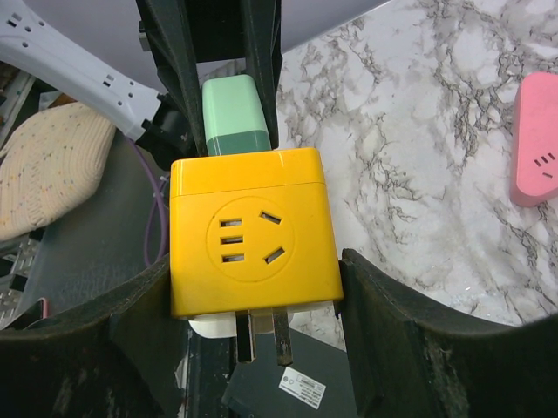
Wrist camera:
Distance, the yellow socket cube at (248,235) to pixel (503,38)? Reply in plain English.
The distance is about 49.9cm.
Distance, pixel (78,298) to pixel (511,50)? Reply in plain English.
The distance is about 75.8cm.
Distance, pixel (132,208) to pixel (398,325)? Reply in plain English.
The distance is about 64.7cm.
Distance, pixel (453,255) to pixel (466,53)? Reply in plain English.
The distance is about 29.1cm.
